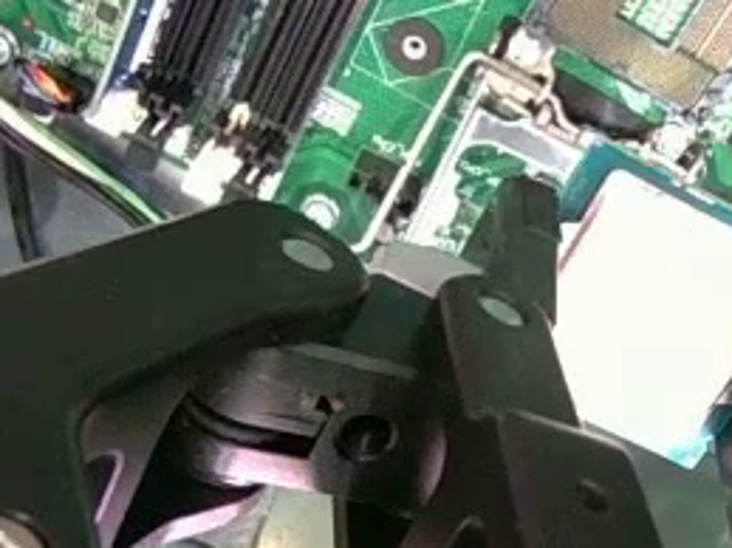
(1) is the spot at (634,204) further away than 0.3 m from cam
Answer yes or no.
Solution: No.
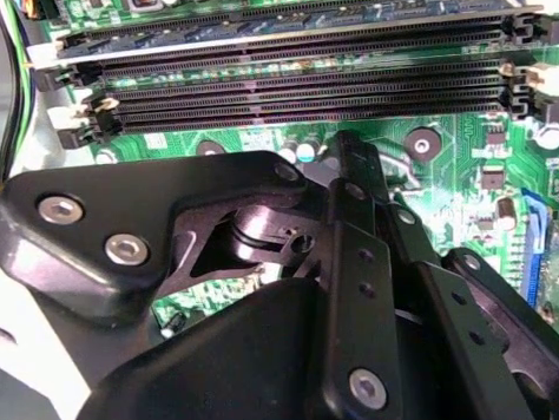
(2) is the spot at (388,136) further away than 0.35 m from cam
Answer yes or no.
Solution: No.
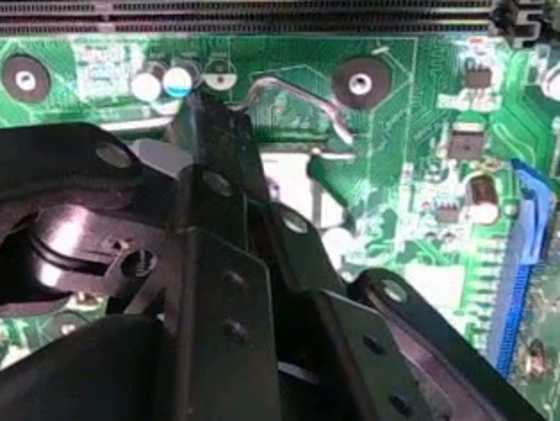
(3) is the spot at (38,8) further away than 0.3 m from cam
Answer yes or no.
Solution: No.
